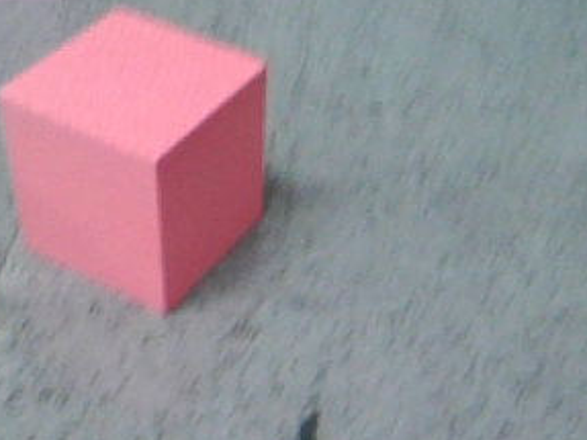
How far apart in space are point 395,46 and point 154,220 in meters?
0.198

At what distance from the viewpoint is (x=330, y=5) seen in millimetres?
484

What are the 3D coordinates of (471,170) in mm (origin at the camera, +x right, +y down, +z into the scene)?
(68, -19, 391)

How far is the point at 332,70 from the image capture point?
0.442 meters

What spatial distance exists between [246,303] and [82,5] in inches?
8.22

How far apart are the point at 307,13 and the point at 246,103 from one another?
170mm

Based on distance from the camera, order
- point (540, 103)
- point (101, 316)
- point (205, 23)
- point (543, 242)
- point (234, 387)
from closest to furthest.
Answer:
point (234, 387)
point (101, 316)
point (543, 242)
point (540, 103)
point (205, 23)

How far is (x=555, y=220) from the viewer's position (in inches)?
14.57

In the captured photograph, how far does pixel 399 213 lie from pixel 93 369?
0.128 m

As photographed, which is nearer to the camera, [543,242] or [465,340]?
[465,340]

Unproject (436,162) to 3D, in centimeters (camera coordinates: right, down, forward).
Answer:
(5.5, -2.2, 39.3)

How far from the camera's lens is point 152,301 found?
1.056 feet

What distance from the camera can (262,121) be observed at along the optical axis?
335 mm

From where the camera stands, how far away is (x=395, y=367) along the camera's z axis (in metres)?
0.311

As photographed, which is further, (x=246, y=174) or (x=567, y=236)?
(x=567, y=236)

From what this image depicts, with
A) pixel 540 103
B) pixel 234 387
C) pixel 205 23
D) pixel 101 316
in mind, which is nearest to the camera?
pixel 234 387

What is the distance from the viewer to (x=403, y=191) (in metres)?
0.379

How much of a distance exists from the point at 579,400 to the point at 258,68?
14.2 centimetres

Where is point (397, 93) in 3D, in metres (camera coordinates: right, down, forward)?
(0.044, -0.053, 0.430)

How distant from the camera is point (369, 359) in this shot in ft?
1.026

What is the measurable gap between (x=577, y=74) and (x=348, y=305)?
0.588 ft

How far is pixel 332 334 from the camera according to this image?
32.0 centimetres

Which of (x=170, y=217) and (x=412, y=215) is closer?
(x=170, y=217)
